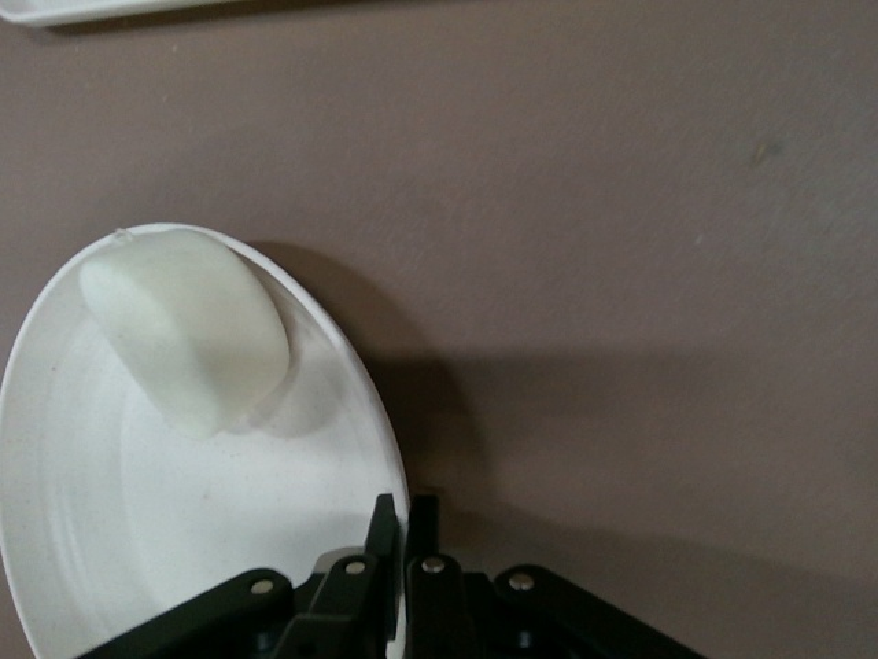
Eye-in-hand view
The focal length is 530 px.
**Question:** i want the bun located at column 187, row 330 where the plate located at column 165, row 549 is. how far left/right, up/down and forward/back in camera terms? In inches, please. Positive means right and down and forward. Return JSON.
**Answer:** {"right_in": -1.4, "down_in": 3.2, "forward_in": 2.3}

**Question:** Does the bun located at column 187, row 330 come in wider than 4 inches? Return JSON.
**Answer:** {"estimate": false}

